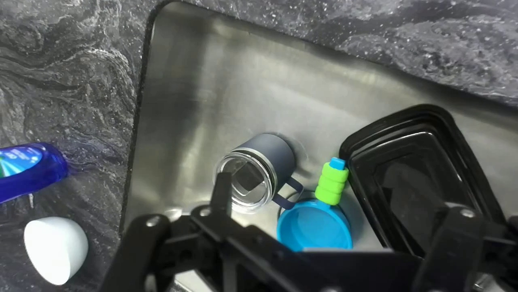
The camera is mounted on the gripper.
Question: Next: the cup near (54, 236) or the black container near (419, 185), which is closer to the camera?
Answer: the black container

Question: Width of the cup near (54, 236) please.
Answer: 0.115m

